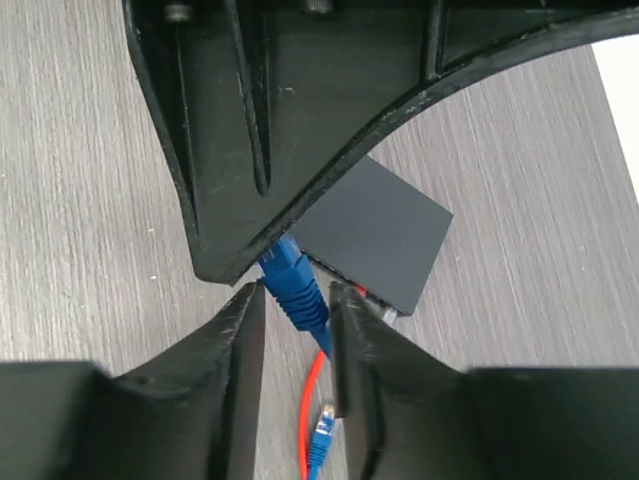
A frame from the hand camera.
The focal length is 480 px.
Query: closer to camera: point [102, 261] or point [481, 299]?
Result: point [102, 261]
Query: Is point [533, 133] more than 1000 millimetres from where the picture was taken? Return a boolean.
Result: false
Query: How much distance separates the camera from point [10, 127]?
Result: approximately 324 millimetres
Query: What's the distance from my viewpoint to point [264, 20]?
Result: approximately 99 millimetres
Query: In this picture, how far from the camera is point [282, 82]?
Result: approximately 106 millimetres
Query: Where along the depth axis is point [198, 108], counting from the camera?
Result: approximately 113 millimetres
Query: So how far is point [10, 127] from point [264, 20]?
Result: approximately 304 millimetres
